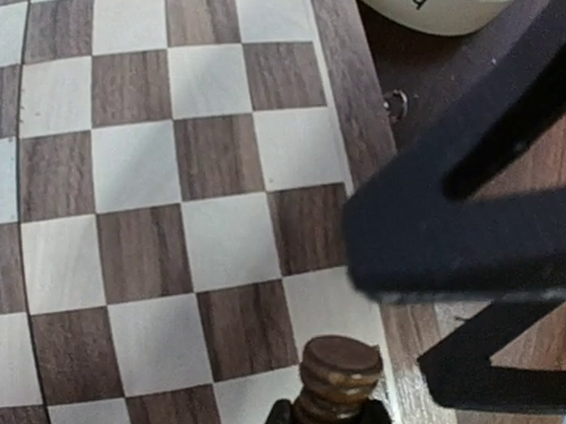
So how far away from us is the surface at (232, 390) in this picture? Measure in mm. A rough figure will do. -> 139
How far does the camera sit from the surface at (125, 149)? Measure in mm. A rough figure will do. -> 148
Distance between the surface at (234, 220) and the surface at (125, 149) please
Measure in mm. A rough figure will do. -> 46
